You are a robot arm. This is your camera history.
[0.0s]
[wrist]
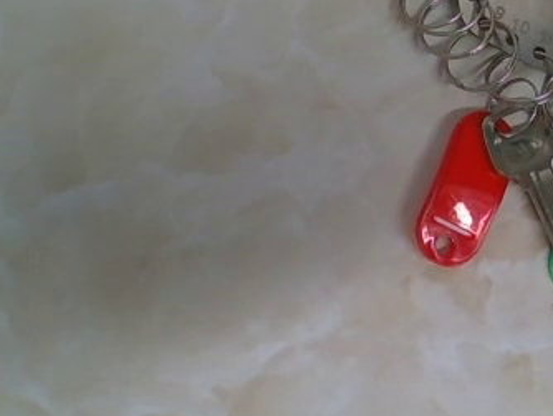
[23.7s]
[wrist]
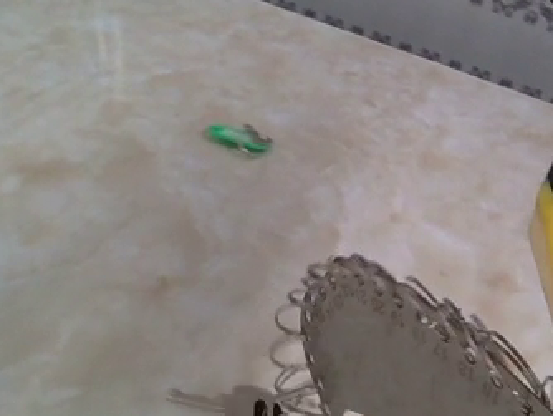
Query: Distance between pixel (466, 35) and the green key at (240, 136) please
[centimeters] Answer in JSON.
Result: {"value_cm": 32.8}
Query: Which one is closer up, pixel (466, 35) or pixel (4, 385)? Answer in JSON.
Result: {"value": "pixel (4, 385)"}
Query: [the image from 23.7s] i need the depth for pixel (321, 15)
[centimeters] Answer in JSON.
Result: {"value_cm": 76.3}
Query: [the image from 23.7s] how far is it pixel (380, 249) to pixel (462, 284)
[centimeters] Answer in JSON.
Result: {"value_cm": 6.0}
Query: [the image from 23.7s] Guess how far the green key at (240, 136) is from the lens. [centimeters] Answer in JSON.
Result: {"value_cm": 50.1}
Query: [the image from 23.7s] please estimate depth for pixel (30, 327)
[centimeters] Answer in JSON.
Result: {"value_cm": 36.1}
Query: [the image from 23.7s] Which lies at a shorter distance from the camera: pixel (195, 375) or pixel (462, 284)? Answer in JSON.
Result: {"value": "pixel (195, 375)"}
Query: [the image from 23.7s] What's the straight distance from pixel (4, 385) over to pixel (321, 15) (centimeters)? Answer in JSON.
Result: {"value_cm": 56.1}
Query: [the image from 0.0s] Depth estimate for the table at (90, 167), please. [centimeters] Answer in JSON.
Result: {"value_cm": 19.2}
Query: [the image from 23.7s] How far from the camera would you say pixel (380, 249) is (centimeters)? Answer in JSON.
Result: {"value_cm": 43.3}
